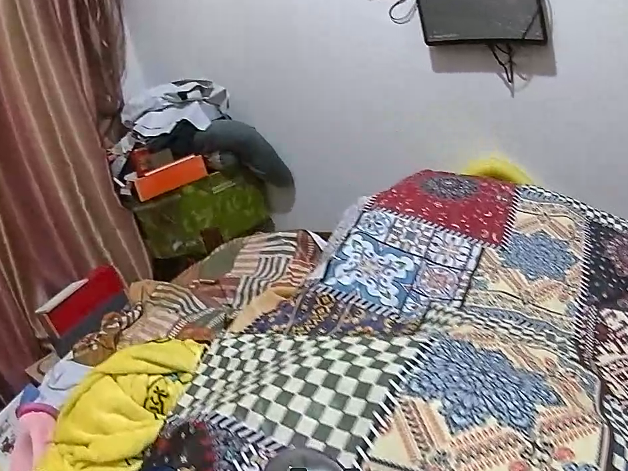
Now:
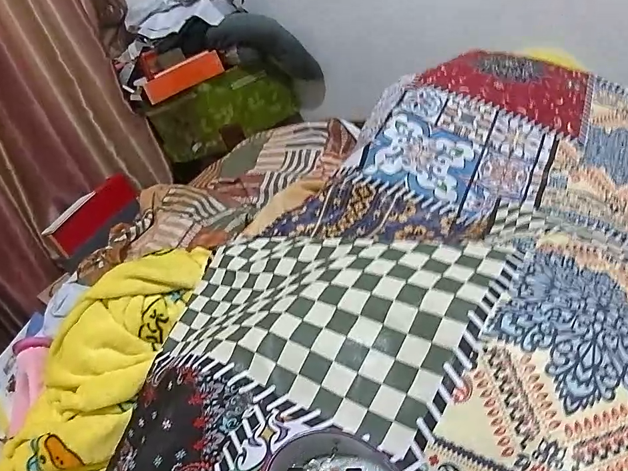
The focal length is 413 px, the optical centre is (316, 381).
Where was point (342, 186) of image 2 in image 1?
[309, 294]
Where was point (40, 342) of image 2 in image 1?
[42, 408]
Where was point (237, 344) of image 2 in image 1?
[237, 404]
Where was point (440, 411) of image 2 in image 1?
[372, 441]
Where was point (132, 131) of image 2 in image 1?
[119, 224]
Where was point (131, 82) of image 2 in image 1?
[122, 175]
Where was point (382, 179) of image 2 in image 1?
[340, 289]
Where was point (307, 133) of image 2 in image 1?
[279, 241]
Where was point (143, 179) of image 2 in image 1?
[126, 271]
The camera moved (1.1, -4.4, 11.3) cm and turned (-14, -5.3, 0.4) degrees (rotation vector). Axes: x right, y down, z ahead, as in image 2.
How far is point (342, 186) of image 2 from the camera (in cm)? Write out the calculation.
In image 1: (309, 294)
Lens distortion: too large to triangulate
Estimated depth ≈ 41.8 cm
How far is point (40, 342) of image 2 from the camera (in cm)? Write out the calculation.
In image 1: (42, 408)
Lens distortion: too large to triangulate
Estimated depth ≈ 58.5 cm
